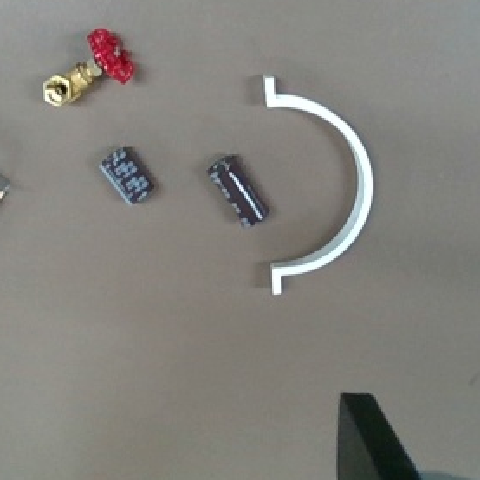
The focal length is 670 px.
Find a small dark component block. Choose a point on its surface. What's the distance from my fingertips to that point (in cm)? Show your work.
Where the fingertips would meet: pixel (140, 429), depth: about 16.4 cm
Small dark component block: pixel (229, 175), depth: about 59.1 cm
Ahead = object depth - fingertip depth = 59.1 - 16.4 = 42.7 cm
Right of the fingertips: about 5.2 cm
Down from the fingertips: about -6.2 cm
Distance = sqrt(ahead^2 + right^2 + down^2) = sqrt(42.7^2 + 5.2^2 + (-6.2)^2) = 43.5 cm
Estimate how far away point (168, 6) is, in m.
0.586
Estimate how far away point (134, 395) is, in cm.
67.0
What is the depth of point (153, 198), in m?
0.625
